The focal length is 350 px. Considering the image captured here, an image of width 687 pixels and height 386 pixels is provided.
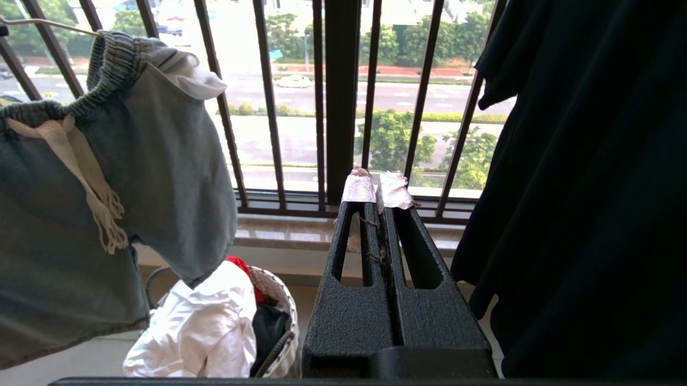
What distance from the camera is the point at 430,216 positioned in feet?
3.882

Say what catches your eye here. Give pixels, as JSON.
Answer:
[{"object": "black shirt", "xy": [579, 187]}, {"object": "laundry basket", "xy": [279, 299]}]
